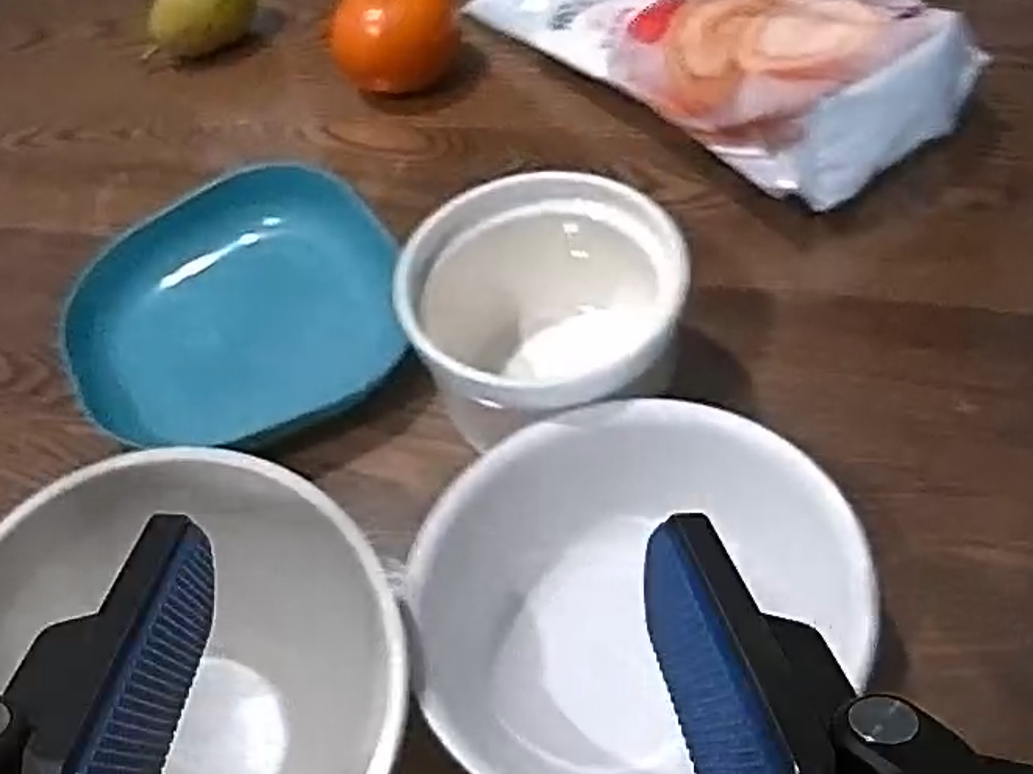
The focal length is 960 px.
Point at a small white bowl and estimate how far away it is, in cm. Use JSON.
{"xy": [539, 291], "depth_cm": 31.7}
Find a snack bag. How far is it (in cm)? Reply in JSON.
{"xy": [793, 58], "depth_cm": 33.4}
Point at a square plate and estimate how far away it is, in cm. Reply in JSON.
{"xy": [236, 319], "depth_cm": 37.3}
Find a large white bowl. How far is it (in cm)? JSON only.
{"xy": [297, 701], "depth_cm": 25.7}
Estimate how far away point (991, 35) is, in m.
0.410
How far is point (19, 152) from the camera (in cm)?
49.9
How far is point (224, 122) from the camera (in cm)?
47.3
